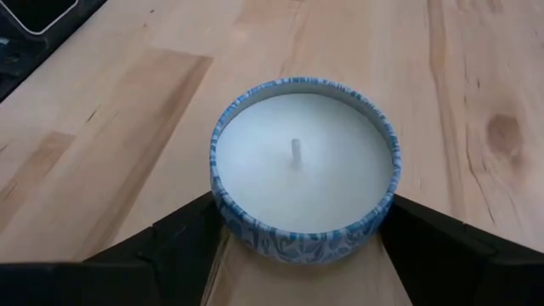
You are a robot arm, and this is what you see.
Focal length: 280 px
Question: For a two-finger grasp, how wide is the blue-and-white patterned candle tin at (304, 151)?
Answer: Just about 5.9 cm.

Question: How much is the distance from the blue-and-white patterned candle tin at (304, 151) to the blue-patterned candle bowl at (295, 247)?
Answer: They're about 3.3 cm apart.

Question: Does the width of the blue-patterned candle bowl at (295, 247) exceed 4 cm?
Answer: Yep.

